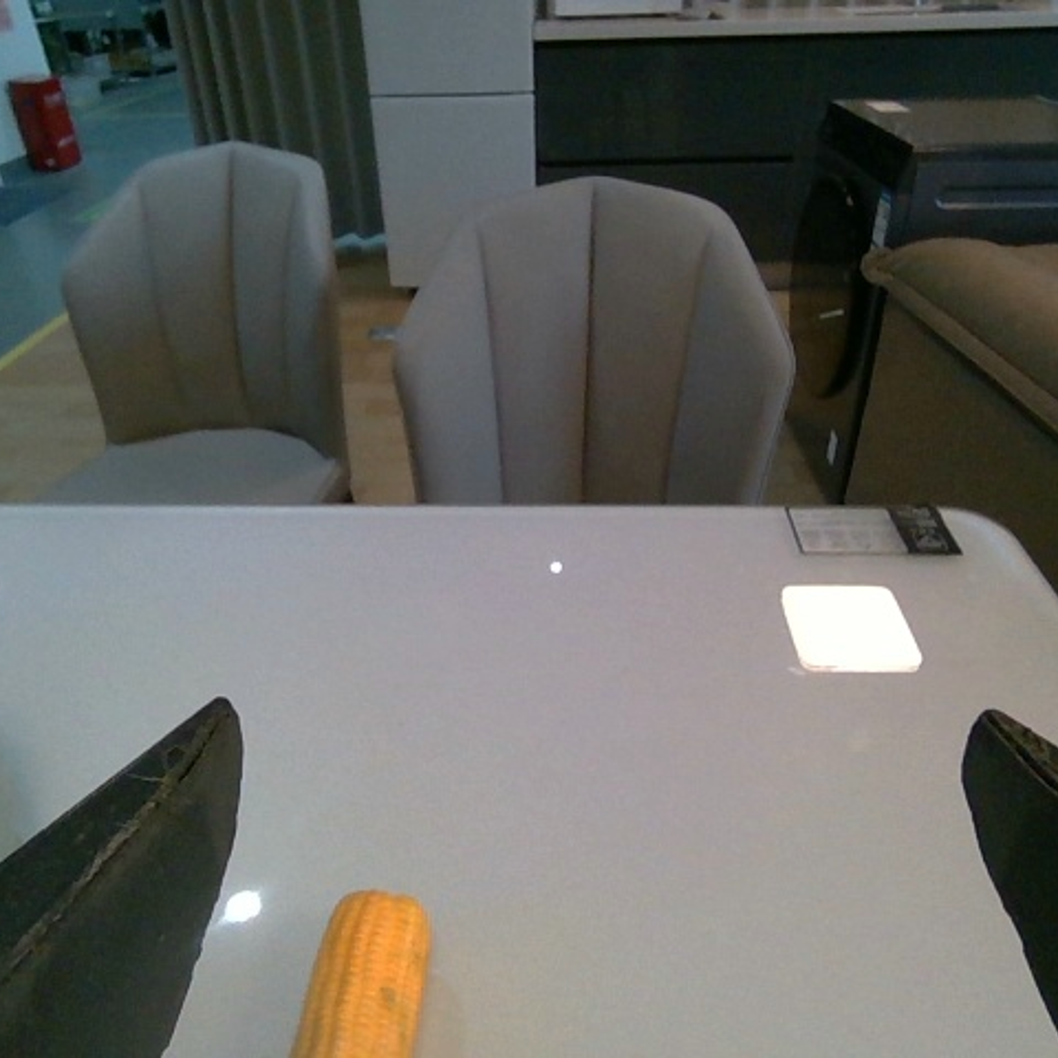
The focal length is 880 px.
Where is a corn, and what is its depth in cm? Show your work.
Pixel: (369, 968)
Edges: (314, 970), (421, 988)
Size in the image = sqrt((421 - 314)^2 + (988 - 970)^2) = 109 px
Physical size ≈ 4.7 cm
Distance = focal length * physical size / size in the image = 880 * 4.7 / 109 = 37.9 cm
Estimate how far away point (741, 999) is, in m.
0.427
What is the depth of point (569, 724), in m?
0.593
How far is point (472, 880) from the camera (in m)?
0.479
